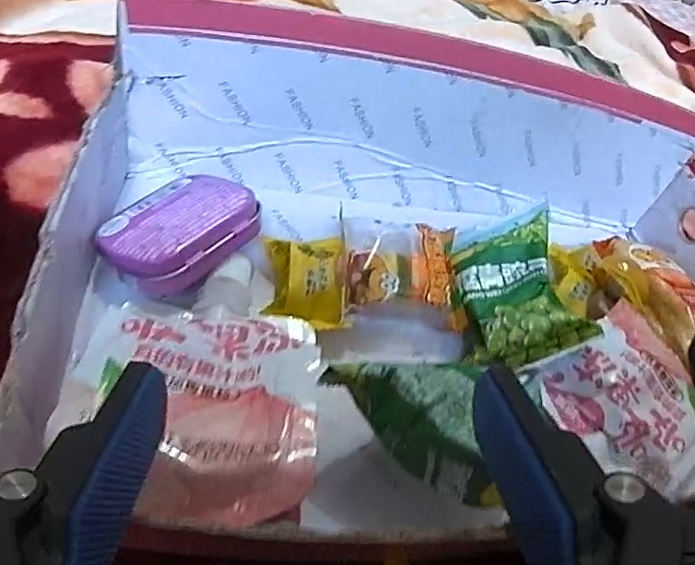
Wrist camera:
The camera is separated from pixel [606, 539] by 2.8 inches.
The depth of pixel [669, 142] is 9.4 inches.
Looking at pixel [227, 334] and pixel [191, 128], the one further back is pixel [191, 128].
In camera coordinates, pixel [454, 487] has a depth of 5.6 inches.
